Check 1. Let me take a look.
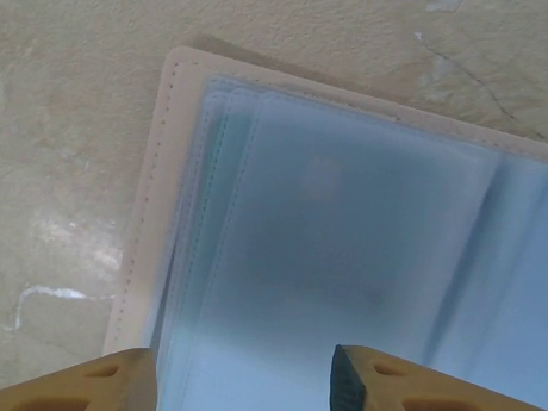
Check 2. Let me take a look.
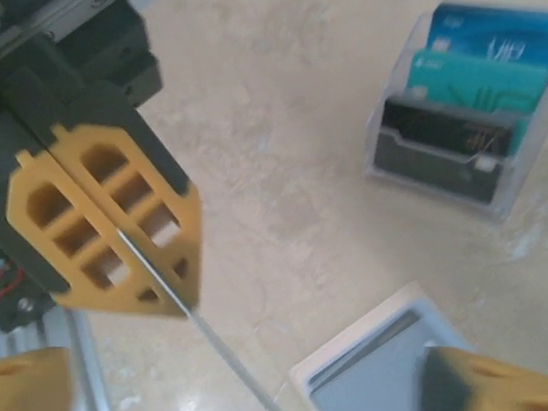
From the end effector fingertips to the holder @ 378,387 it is 8.9 in.
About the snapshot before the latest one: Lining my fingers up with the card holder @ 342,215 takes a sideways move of 0.9 in right.
